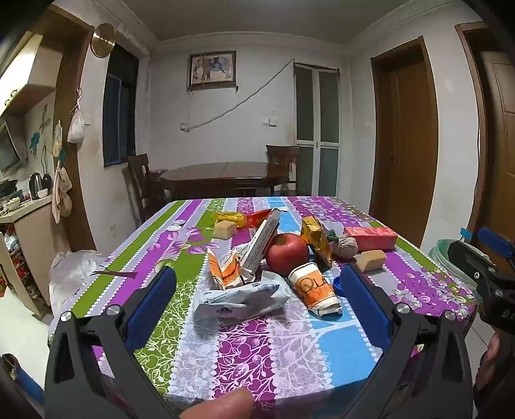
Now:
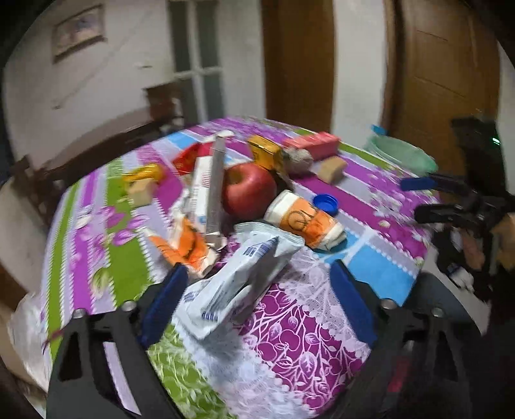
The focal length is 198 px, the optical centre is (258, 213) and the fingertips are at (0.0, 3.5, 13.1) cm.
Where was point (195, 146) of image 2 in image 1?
[268, 211]
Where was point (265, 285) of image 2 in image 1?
[257, 313]
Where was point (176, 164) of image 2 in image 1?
[249, 218]
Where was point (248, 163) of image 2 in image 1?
[296, 235]
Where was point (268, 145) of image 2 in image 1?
[313, 225]
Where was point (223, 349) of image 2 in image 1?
[204, 332]
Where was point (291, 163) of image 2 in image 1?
[337, 246]
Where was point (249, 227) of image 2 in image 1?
[272, 275]
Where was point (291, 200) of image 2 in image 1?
[310, 270]
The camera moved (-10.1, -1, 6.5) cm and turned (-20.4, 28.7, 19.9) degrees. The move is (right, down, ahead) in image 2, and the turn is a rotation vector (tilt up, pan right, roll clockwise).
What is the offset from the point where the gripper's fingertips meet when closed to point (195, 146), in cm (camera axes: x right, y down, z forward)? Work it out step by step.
In image 1: (268, 211)
Lens distortion: too large to triangulate
Depth by eye ≈ 26.0 cm
Right of the camera ≈ -9.0 cm
Down from the camera ≈ -9.5 cm
From the fingertips = (right, down, depth) − fingertips = (-9.0, -9.5, 26.0) − (0.0, 3.5, 13.1) = (-9.0, -13.0, 12.9) cm
Between the fingers? no
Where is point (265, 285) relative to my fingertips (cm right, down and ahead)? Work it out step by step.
In image 1: (257, 313)
Lens distortion: small
With the camera's turn undone = (257, 313) rotated by (20.4, -28.7, -19.9) degrees = (180, 252)
Shift in x = 180 − 265 = -85 px
Pixels from centre = 180 − 258 = -78 px
Depth = (focal length × move right − pixels from centre × move ahead) ÷ shift = (198 × (-10.1) − (-78) × 6.5) ÷ (-85) = (-1999.8 − (-507)) ÷ (-85) = -1492.8 ÷ (-85) = 17.6 cm
Right of the camera ≈ 0.6 cm
Down from the camera ≈ 6.6 cm
From the fingertips = (right, down, depth) − fingertips = (0.6, 6.6, 17.6) − (0.0, 3.5, 13.1) = (0.6, 3.1, 4.5) cm
Between the fingers? no
